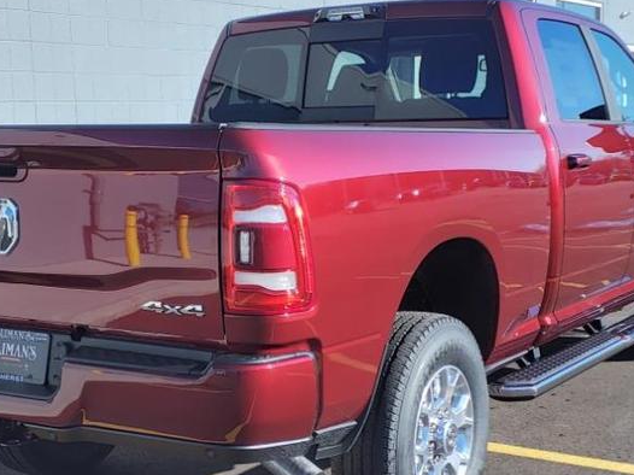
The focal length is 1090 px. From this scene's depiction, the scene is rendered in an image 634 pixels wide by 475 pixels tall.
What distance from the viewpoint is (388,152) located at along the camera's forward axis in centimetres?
365

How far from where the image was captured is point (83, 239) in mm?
3300

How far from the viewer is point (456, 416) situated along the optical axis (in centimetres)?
413

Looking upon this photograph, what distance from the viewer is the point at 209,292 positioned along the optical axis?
10.2 feet

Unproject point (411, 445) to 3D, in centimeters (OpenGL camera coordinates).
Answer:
(32, -71, -371)

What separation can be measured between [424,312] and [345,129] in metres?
0.88

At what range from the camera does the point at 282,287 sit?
309cm

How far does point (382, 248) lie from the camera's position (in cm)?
354

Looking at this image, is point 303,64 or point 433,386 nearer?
point 433,386

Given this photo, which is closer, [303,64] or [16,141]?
[16,141]

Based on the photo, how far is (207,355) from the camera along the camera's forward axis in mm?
3141

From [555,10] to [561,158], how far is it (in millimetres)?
942

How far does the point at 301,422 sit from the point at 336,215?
63 centimetres

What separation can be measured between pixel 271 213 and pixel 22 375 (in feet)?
3.43

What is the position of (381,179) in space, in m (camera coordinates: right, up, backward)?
(0.21, 0.19, -3.55)

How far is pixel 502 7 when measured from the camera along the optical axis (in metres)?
4.87

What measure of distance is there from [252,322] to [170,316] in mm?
272

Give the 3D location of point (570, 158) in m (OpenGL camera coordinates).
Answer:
(1.11, 0.35, -4.88)

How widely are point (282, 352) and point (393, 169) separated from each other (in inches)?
32.4

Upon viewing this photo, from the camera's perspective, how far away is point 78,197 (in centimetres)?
331

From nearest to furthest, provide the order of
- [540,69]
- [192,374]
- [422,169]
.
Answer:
[192,374], [422,169], [540,69]

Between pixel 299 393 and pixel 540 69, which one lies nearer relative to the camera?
pixel 299 393

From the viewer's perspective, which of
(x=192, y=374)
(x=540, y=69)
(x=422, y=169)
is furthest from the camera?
(x=540, y=69)
